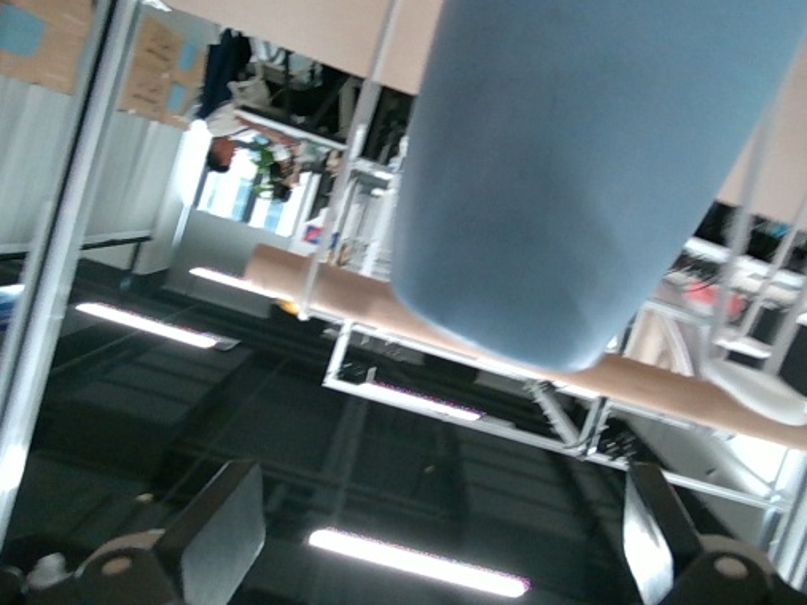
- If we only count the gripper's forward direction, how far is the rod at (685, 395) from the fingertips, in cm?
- 2.9 cm
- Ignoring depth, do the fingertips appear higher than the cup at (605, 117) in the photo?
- no
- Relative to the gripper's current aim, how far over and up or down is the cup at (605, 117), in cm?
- 3.6 cm to the right, 9.6 cm up
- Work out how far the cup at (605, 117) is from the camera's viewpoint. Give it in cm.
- 12.7 cm
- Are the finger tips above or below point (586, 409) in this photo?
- below
